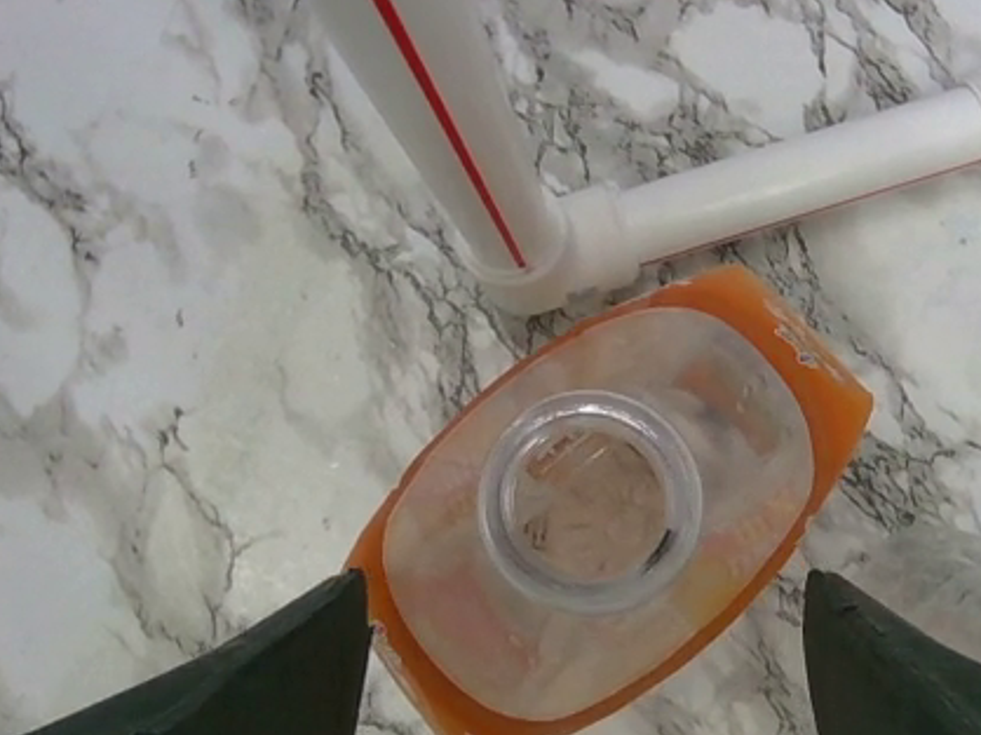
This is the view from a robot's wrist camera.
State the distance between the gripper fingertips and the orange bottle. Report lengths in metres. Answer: 0.03
